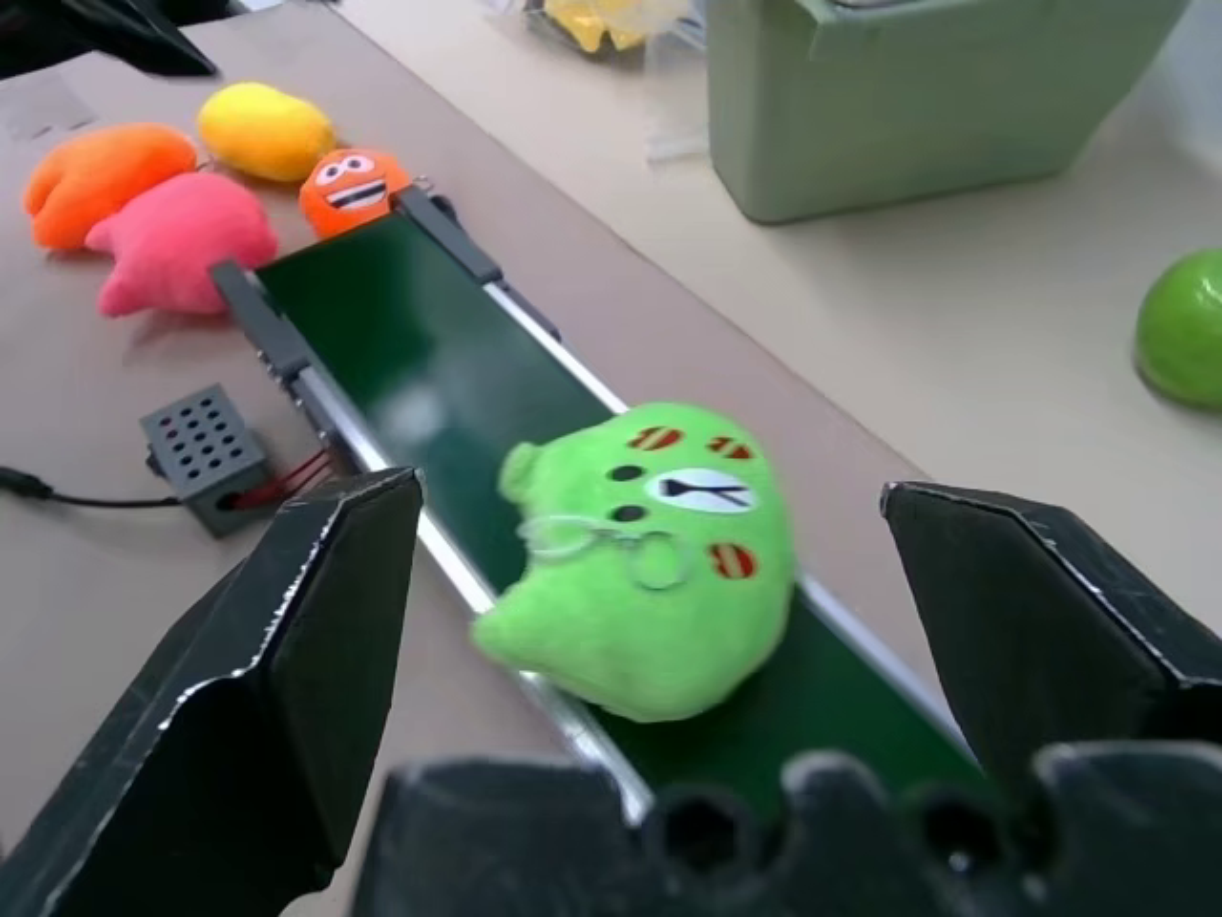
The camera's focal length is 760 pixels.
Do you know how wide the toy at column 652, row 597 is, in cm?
8.3 centimeters

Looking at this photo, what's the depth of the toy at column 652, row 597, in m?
0.212 meters

